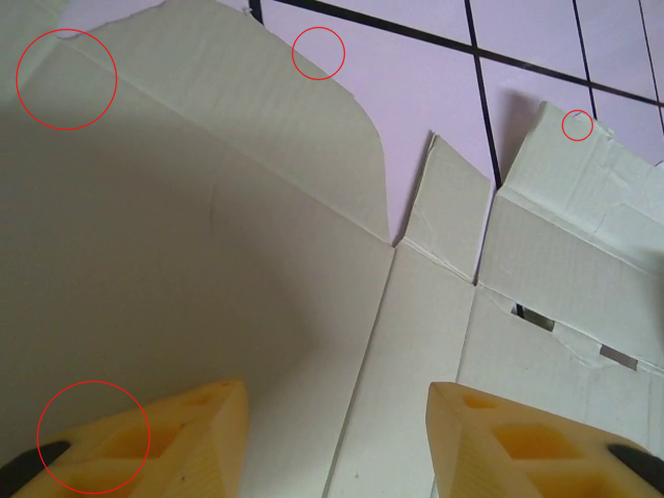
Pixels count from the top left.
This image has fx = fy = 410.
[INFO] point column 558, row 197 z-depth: 18cm
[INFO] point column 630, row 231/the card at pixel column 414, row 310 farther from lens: point column 630, row 231
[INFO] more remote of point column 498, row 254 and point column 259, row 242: point column 498, row 254
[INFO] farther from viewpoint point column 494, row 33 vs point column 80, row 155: point column 494, row 33
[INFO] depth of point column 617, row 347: 21cm
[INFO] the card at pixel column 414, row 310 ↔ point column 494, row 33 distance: 13cm
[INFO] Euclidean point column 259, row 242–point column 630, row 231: 20cm
